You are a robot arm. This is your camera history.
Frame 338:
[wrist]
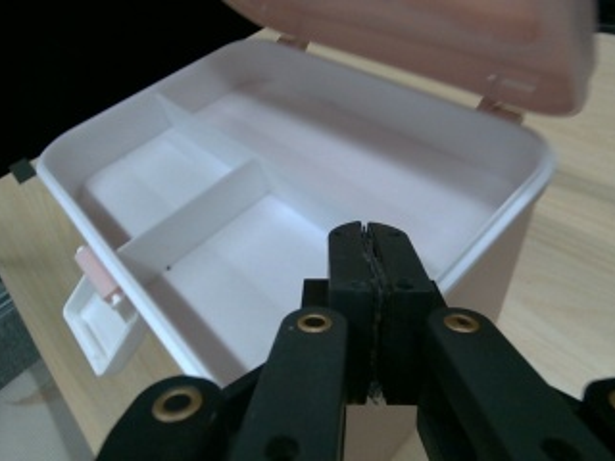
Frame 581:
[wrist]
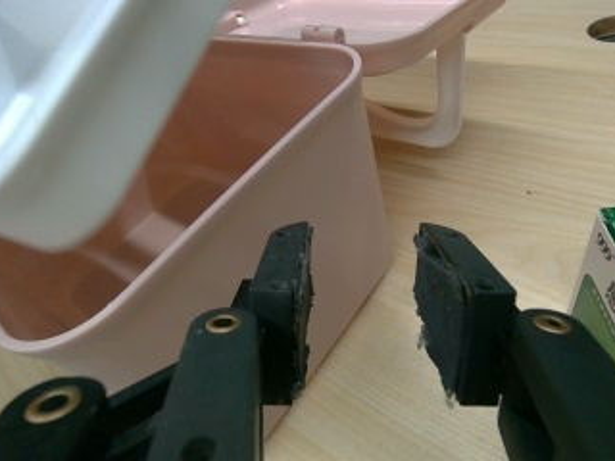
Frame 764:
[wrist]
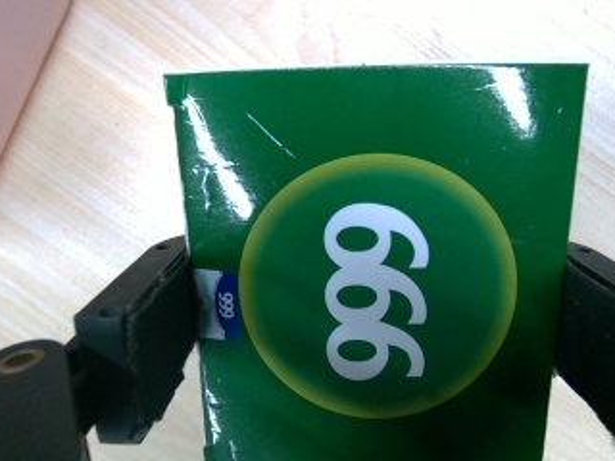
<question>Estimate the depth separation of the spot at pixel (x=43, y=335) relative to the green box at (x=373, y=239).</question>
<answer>134 millimetres</answer>
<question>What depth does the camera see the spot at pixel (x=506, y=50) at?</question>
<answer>151 millimetres</answer>
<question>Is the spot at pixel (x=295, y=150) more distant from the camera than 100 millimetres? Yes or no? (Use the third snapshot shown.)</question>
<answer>No</answer>
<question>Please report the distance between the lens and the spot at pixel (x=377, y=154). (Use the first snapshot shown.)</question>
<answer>208 millimetres</answer>
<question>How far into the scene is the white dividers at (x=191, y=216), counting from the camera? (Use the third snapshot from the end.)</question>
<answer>185 millimetres</answer>
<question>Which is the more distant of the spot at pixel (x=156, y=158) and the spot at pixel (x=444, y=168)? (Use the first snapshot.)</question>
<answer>The spot at pixel (x=156, y=158)</answer>
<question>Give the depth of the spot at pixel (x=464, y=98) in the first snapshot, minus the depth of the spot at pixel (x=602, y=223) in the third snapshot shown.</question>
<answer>247 millimetres</answer>
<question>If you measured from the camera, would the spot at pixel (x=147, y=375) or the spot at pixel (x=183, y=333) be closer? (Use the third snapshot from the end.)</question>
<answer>The spot at pixel (x=183, y=333)</answer>
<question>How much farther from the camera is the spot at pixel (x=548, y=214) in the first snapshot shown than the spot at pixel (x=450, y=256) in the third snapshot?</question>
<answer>219 millimetres</answer>
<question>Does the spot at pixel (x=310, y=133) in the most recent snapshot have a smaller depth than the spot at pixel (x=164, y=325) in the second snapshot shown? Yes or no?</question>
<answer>Yes</answer>
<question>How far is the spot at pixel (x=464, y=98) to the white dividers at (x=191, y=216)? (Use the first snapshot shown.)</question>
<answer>326 millimetres</answer>
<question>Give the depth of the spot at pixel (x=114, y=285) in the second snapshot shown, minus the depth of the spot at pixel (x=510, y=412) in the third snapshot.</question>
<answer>219 millimetres</answer>
